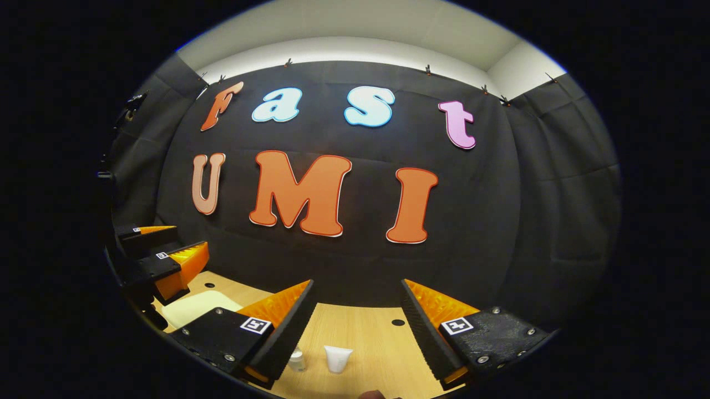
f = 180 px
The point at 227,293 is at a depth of 513 millimetres.
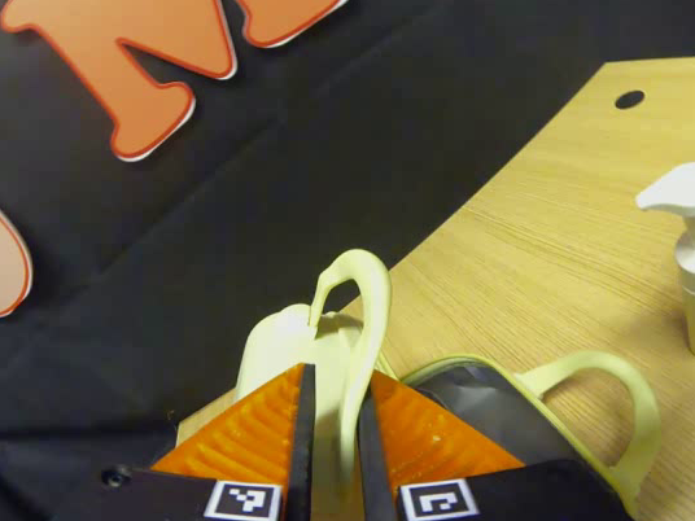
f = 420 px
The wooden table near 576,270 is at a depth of 408 millimetres.
